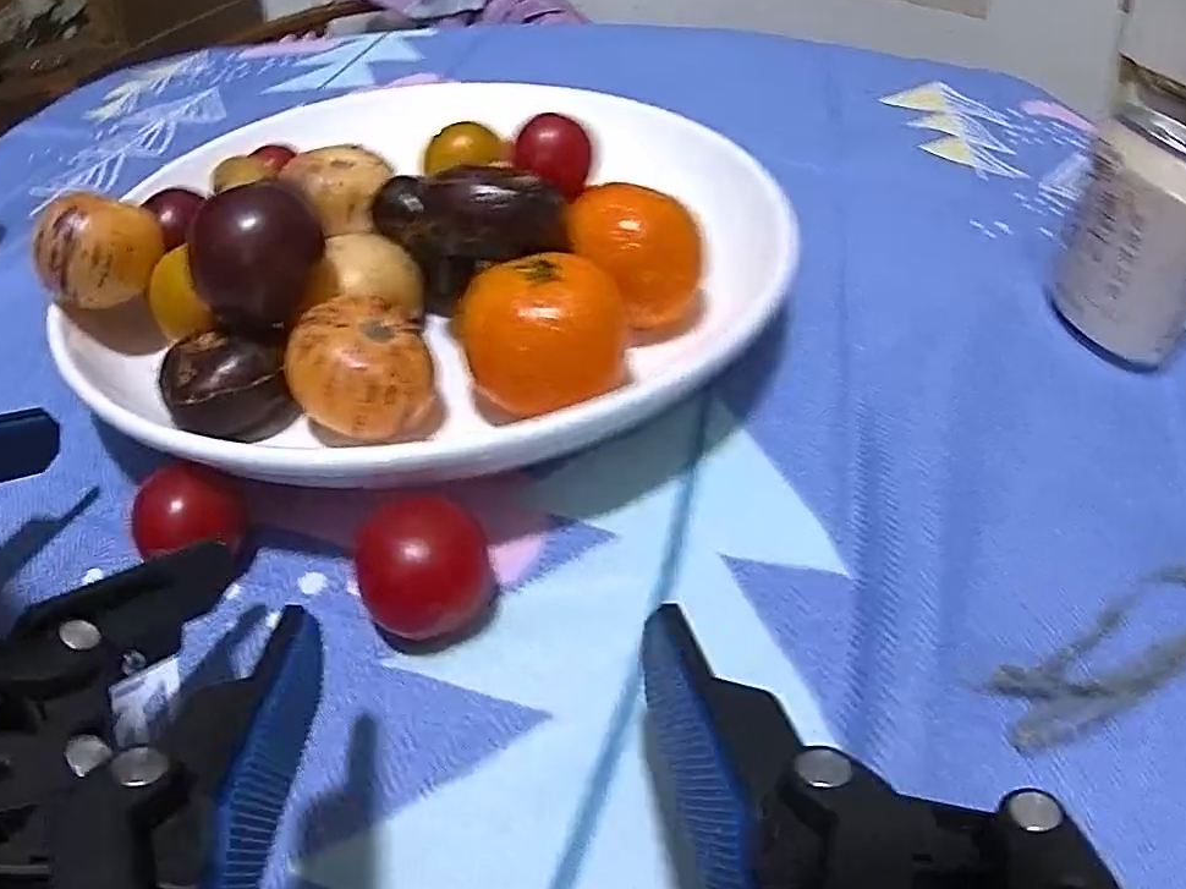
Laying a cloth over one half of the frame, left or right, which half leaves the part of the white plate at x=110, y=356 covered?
left
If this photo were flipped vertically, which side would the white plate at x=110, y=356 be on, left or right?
left
